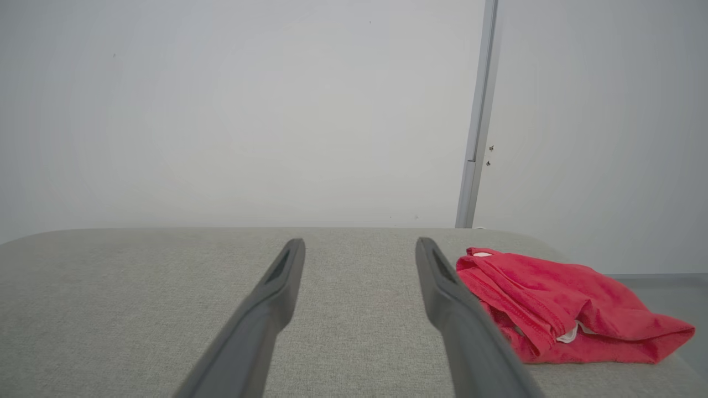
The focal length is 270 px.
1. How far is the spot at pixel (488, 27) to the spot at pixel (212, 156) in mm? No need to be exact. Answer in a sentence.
The distance is about 689 millimetres.
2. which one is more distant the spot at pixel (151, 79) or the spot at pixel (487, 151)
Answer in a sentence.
The spot at pixel (487, 151) is the farther one.
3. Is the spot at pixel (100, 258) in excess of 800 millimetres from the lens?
no
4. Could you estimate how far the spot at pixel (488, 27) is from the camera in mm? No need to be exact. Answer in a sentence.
The spot at pixel (488, 27) sits about 570 millimetres away.
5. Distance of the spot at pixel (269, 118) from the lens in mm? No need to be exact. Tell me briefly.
618 millimetres or so.
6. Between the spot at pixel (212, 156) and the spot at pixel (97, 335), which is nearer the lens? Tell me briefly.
Should be the spot at pixel (97, 335).
